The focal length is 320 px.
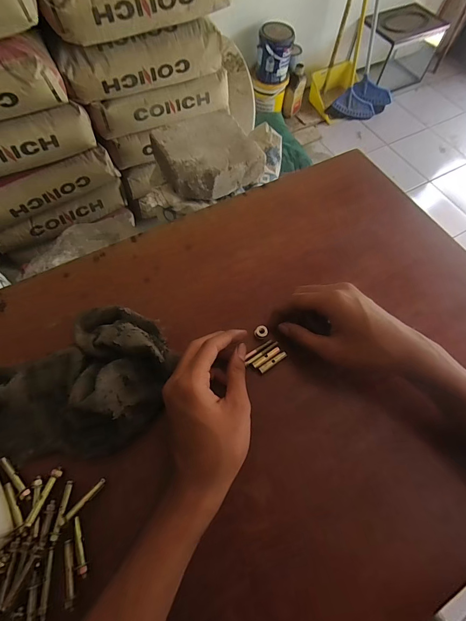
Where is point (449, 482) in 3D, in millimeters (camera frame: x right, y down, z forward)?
(212, 169, 315)

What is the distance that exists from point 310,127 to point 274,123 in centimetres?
25.5

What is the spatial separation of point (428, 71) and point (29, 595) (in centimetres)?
264.9

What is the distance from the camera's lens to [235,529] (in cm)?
28.9

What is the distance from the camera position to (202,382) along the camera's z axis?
0.921ft

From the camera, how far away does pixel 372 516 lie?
29.8cm

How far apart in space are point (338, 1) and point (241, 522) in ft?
6.704

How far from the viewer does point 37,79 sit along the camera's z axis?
0.671m

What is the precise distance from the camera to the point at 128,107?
84.8 centimetres

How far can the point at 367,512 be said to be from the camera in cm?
29.9

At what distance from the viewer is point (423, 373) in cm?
29.3

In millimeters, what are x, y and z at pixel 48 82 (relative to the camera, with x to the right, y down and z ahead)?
(-397, -490, 689)

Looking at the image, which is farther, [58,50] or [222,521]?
[58,50]

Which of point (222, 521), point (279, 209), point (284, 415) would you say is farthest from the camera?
point (279, 209)

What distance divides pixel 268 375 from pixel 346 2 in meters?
1.895

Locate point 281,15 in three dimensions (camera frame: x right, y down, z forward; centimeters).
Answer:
(22.9, -140.6, 152.7)

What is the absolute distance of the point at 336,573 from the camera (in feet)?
0.913

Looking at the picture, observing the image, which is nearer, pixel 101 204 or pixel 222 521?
pixel 222 521

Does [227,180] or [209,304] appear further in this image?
[227,180]

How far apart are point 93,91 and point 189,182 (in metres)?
0.364

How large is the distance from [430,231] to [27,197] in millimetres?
956

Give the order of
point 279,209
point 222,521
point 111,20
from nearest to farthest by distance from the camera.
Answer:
point 222,521 < point 279,209 < point 111,20

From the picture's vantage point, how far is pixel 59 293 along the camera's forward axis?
38.6 cm
